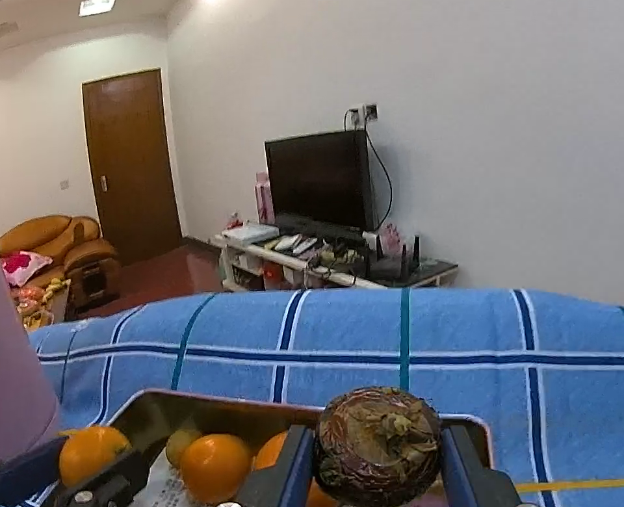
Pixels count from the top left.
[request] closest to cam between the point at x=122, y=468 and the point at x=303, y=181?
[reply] The closer one is the point at x=122, y=468.
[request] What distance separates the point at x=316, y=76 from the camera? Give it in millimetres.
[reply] Somewhere near 1955 millimetres.
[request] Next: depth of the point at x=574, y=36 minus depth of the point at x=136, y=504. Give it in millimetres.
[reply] Roughly 725 millimetres farther from the camera.
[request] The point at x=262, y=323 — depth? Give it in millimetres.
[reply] About 273 millimetres from the camera.
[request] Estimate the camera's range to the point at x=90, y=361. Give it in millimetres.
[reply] I'd say 302 millimetres.
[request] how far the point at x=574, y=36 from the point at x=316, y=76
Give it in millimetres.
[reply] ~1306 millimetres
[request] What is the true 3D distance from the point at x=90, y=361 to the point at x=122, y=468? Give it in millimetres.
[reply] Best guess: 208 millimetres.
